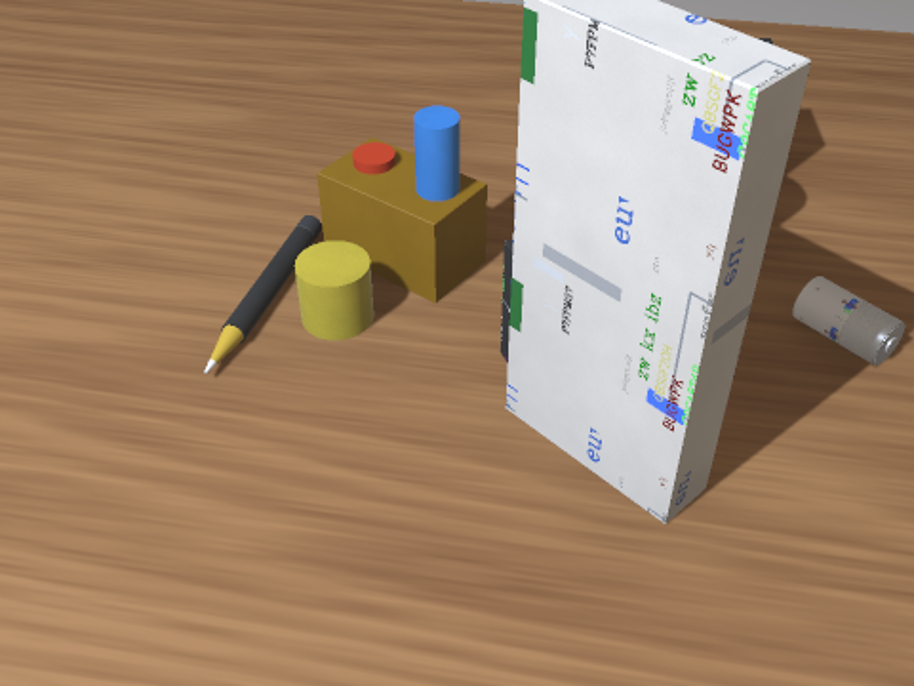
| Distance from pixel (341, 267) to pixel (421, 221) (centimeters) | 4.8 |
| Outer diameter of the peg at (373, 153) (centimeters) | 2.4 |
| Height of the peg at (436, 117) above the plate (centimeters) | 4.4 |
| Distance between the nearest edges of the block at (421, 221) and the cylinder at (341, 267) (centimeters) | 2.1 |
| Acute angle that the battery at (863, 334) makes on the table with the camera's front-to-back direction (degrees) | 40 |
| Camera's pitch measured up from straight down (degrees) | 48 |
